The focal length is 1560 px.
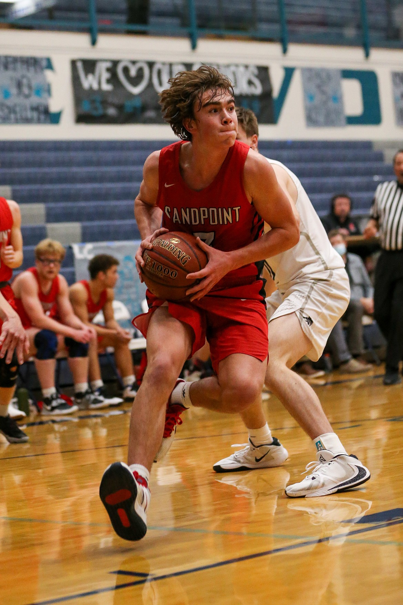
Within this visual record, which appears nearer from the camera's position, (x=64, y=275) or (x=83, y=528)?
(x=83, y=528)

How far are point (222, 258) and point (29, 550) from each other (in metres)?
1.34

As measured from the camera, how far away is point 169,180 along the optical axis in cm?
603

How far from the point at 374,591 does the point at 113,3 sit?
69.9 feet

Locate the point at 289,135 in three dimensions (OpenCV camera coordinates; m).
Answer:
(1.44, -2.73, 25.55)

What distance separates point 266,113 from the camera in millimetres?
24891

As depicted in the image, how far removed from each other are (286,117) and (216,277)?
20.1 m

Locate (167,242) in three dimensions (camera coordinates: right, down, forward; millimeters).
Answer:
(-126, -221, 5762)

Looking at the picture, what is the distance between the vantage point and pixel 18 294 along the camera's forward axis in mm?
13437

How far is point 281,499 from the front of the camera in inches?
234

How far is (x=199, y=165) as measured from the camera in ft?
19.5

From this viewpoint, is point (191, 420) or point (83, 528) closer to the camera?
point (83, 528)

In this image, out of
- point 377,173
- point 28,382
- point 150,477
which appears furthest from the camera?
point 377,173

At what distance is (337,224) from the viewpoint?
59.3 ft

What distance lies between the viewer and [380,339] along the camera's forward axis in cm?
1875

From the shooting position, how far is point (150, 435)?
5203mm

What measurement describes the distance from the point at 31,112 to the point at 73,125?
3.06 feet

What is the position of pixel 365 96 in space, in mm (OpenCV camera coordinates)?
(2849, -3586, 27156)

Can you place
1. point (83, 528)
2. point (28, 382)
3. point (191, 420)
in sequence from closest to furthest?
point (83, 528), point (191, 420), point (28, 382)

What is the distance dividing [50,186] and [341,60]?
8761 mm

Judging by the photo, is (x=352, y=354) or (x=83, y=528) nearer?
(x=83, y=528)

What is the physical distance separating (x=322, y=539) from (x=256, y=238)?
1.89m

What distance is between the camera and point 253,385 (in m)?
5.74
